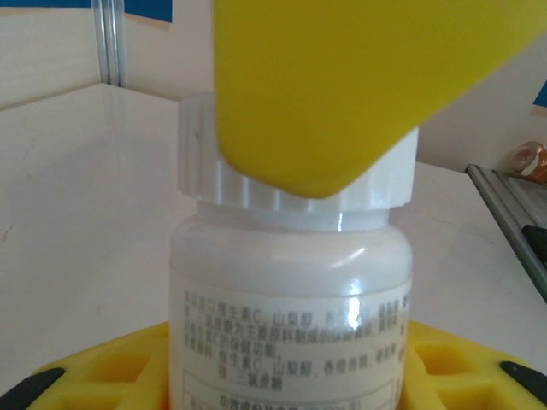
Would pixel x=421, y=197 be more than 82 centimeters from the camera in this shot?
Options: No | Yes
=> No
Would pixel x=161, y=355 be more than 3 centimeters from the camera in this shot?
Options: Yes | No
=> Yes
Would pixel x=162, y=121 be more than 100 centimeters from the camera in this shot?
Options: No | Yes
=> No
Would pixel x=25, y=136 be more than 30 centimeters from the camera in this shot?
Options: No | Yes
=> Yes
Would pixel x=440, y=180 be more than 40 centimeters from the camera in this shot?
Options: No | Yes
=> Yes
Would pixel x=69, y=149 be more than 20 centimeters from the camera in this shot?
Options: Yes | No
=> Yes
